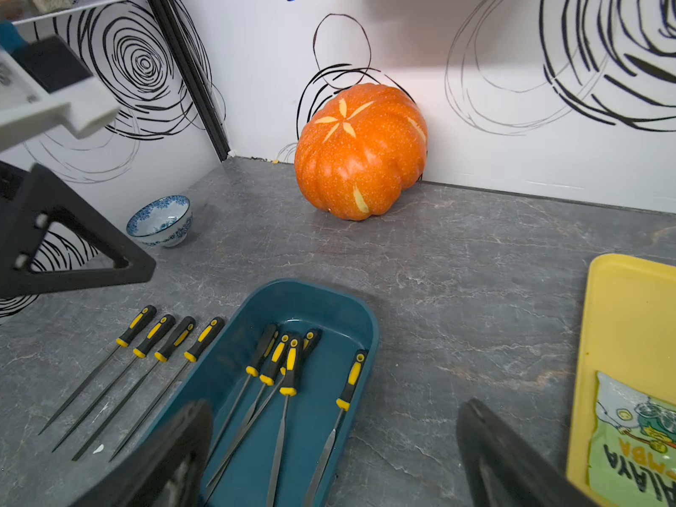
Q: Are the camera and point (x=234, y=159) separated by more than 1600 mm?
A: No
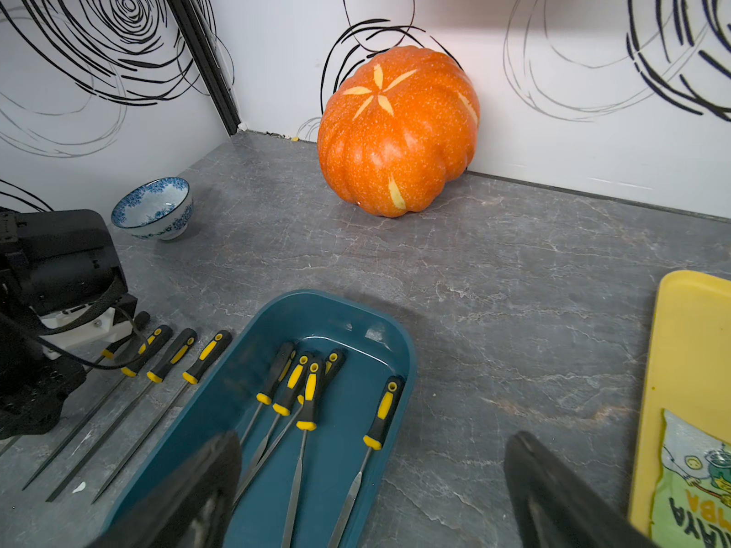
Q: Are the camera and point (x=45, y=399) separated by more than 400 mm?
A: No
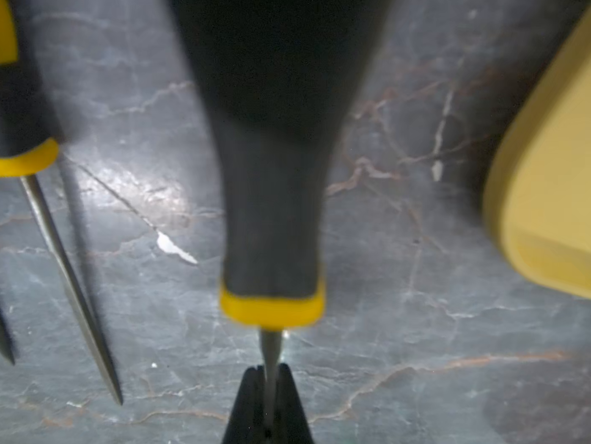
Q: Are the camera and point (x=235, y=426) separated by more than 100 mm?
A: No
